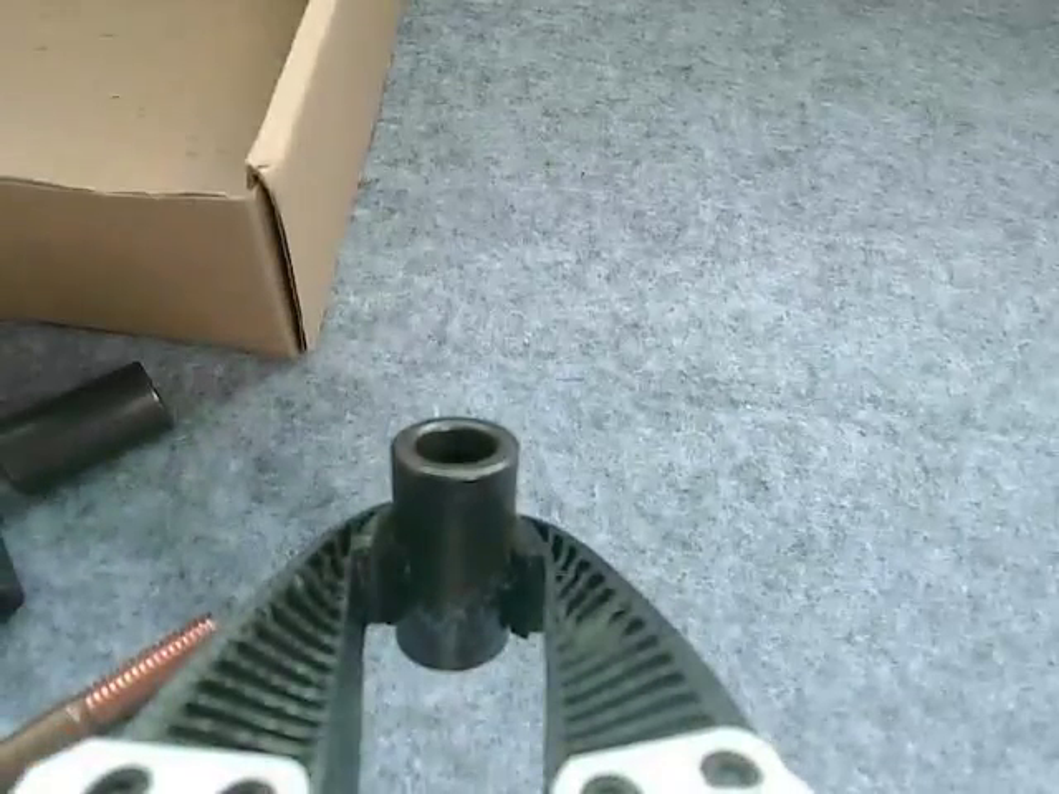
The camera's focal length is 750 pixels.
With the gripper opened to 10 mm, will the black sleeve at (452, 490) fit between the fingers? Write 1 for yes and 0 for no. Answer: 0
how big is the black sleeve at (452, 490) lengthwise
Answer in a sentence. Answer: Measured end to end, the black sleeve at (452, 490) is approximately 3.8 cm.
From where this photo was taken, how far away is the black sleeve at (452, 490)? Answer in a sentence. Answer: The camera sees the black sleeve at (452, 490) at a depth of 10.3 cm.
